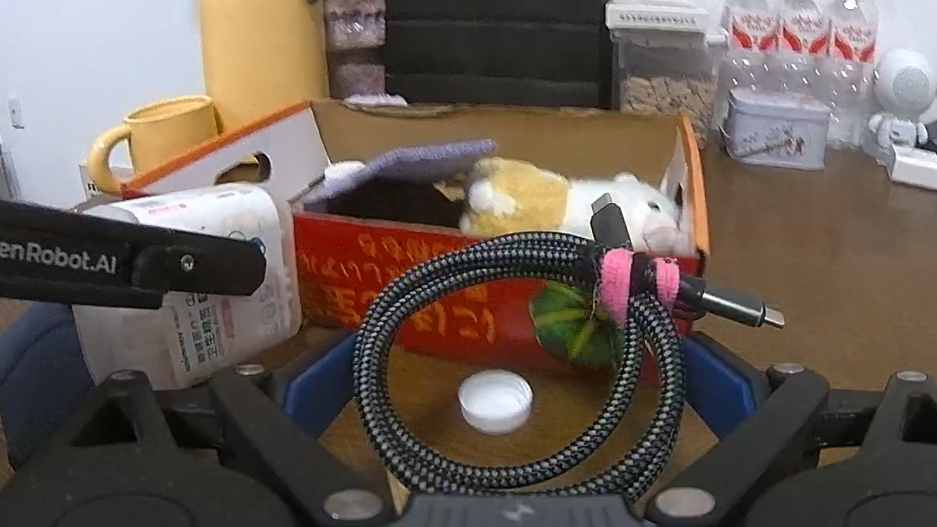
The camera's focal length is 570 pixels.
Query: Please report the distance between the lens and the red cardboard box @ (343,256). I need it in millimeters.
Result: 250 mm from the camera.
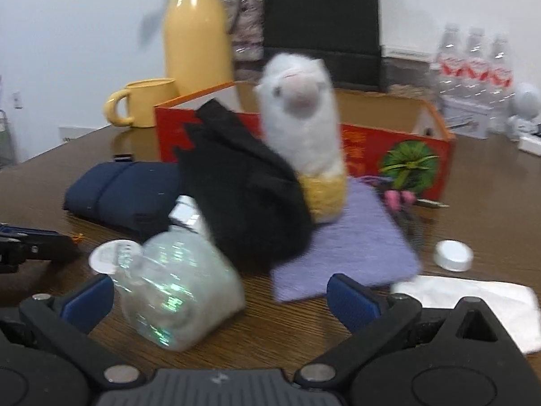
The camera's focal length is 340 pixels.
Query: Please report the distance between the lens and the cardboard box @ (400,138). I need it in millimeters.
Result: 269 mm from the camera.
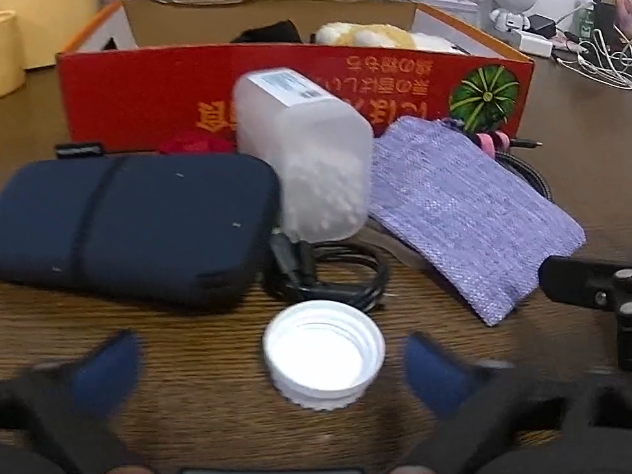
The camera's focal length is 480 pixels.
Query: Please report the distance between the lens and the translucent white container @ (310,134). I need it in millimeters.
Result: 205 mm from the camera.
